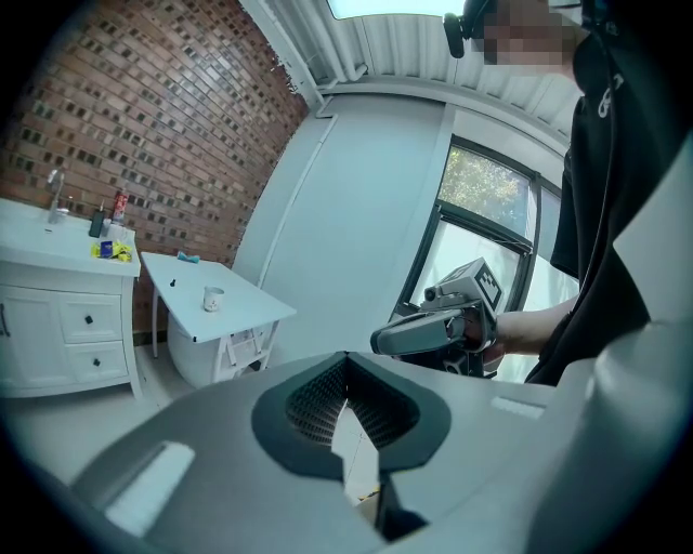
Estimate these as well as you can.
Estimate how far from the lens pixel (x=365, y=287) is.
I'd estimate 99.5 centimeters.
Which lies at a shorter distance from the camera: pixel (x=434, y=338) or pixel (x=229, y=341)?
Pixel (x=434, y=338) is in front.
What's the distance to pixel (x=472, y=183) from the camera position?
Pixel (x=472, y=183) sits about 111.2 centimeters away.
